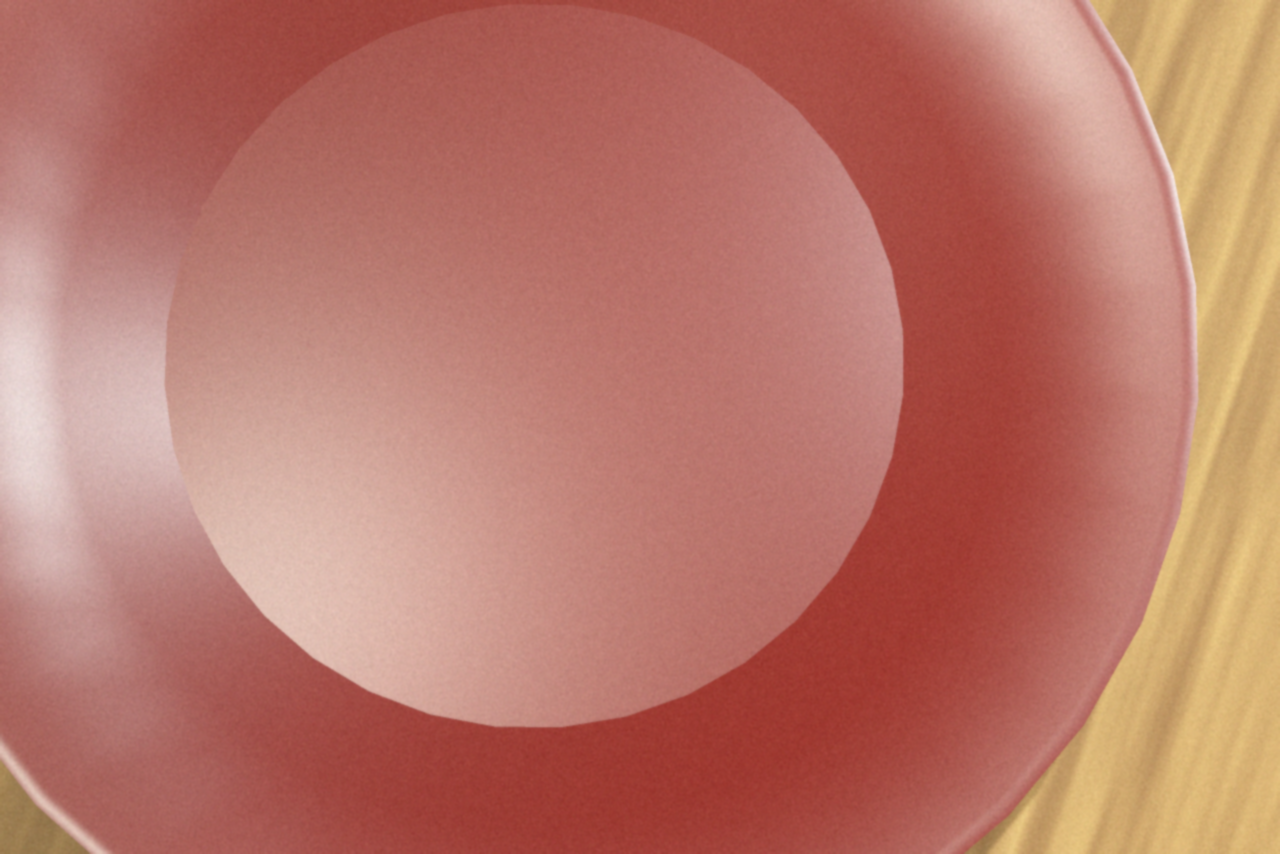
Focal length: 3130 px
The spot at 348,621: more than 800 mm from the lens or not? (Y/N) N.
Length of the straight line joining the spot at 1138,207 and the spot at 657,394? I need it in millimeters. 87 mm.
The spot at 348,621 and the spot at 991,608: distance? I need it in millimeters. 107 mm.
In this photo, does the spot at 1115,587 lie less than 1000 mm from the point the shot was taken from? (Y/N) Y.
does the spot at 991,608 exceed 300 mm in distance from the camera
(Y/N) Y.
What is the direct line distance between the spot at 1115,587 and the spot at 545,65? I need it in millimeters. 134 mm.
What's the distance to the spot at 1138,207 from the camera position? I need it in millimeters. 522 mm.
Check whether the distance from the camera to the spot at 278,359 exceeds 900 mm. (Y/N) N.
